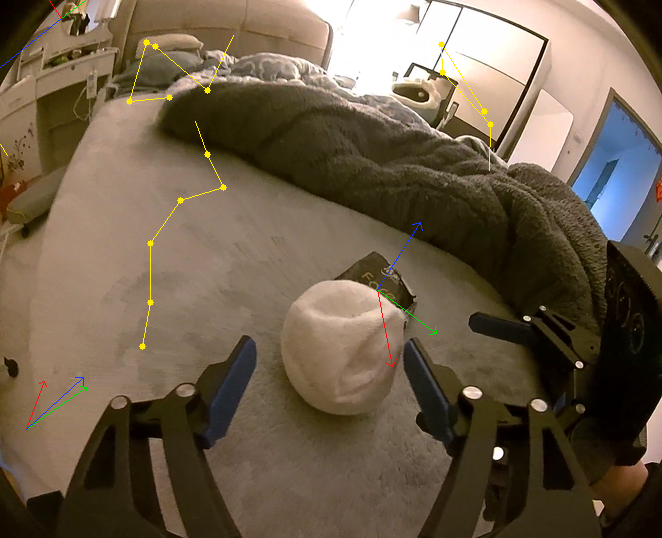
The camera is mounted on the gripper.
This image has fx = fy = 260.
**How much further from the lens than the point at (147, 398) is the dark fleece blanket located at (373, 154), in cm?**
~21.9 centimeters

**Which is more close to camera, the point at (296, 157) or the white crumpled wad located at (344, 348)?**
the white crumpled wad located at (344, 348)

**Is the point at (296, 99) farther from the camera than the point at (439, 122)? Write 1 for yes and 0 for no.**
0

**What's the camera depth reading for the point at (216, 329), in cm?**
~13.9 centimeters

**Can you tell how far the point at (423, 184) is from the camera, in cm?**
~25.2 centimeters

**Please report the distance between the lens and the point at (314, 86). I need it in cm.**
~110.4 centimeters

